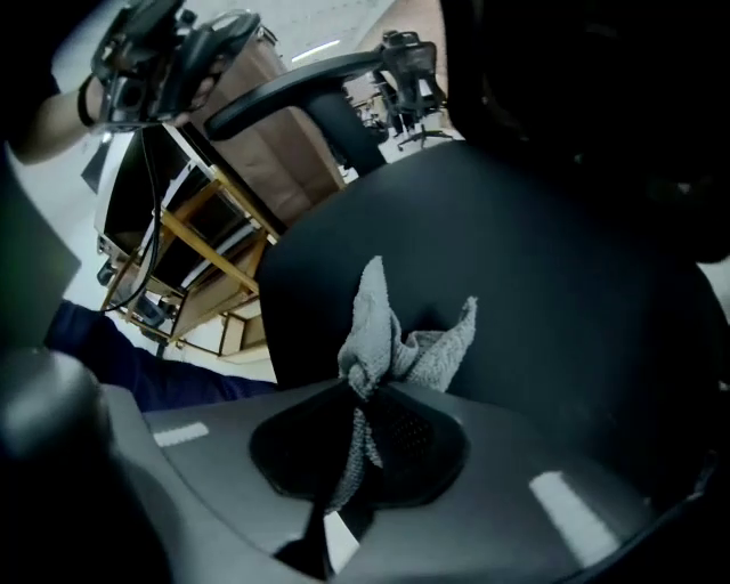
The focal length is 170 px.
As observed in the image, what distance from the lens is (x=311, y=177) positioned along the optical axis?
19.65 inches

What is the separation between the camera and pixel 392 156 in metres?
1.728

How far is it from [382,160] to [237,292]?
0.425 m

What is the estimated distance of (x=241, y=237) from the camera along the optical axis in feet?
1.884

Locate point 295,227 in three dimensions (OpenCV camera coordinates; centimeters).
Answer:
(-9.8, -9.1, 22.2)

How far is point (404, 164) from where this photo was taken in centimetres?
21.5

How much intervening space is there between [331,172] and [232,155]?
0.319m

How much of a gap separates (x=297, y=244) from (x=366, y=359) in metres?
0.167

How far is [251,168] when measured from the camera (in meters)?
0.410

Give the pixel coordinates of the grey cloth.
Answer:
[392, 341]

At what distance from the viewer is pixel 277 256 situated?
8.25 inches

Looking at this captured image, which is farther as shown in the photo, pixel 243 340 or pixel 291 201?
pixel 243 340

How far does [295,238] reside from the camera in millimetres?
210

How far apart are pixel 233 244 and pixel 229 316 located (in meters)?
0.558

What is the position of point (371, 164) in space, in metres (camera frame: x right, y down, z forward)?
(0.009, -0.217, 0.253)

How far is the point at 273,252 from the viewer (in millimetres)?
220
